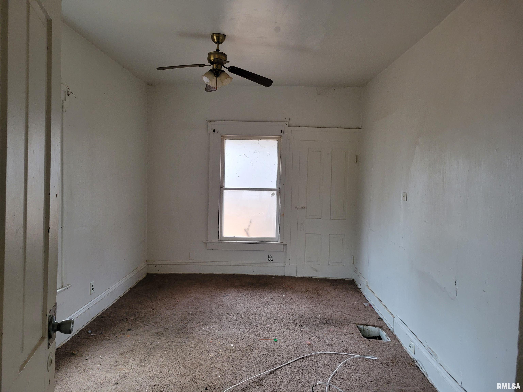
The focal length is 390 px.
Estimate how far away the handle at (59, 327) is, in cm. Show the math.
Endpoints: (56, 303), (47, 348)
Physical size ≈ 15.4 cm
Size in the image = sqrt((56 - 47)^2 + (348 - 303)^2) = 46 px
Distance from the camera = focal length * physical size / size in the image = 390 * 15.4 / 46 = 130.6 cm
